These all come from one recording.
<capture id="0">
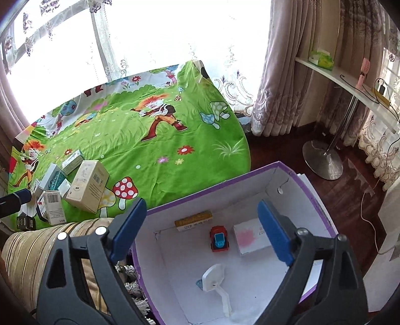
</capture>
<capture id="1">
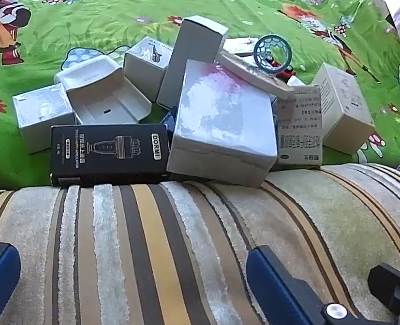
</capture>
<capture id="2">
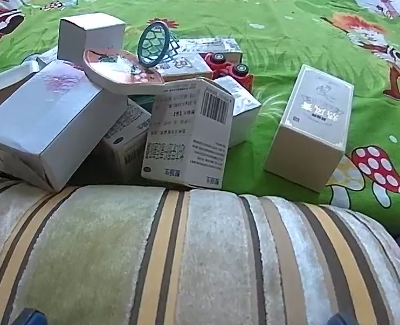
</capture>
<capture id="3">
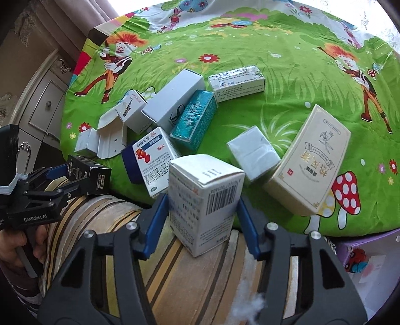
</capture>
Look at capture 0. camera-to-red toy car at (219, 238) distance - 0.26 metres
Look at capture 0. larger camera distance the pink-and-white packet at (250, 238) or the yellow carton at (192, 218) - the yellow carton
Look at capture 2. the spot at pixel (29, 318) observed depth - 0.09 metres
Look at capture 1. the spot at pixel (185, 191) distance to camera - 0.18 metres
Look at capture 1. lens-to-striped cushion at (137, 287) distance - 0.11 metres
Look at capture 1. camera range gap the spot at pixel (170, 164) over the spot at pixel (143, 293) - 0.07 metres
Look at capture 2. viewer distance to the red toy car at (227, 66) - 0.30 metres
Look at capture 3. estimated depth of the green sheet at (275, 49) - 0.21 metres
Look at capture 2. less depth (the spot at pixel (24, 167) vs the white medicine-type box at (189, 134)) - the spot at pixel (24, 167)
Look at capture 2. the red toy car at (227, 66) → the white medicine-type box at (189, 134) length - 0.12 metres
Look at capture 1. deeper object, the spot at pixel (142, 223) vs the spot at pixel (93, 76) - the spot at pixel (93, 76)
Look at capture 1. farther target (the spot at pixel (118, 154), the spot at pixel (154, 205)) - the spot at pixel (118, 154)
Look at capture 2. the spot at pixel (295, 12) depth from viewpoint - 0.49 metres
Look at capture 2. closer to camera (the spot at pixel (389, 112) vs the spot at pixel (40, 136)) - the spot at pixel (40, 136)
